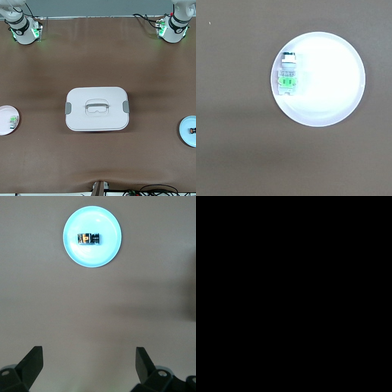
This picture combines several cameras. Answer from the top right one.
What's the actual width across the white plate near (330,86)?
18.6 centimeters

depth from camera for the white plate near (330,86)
58.7 centimeters

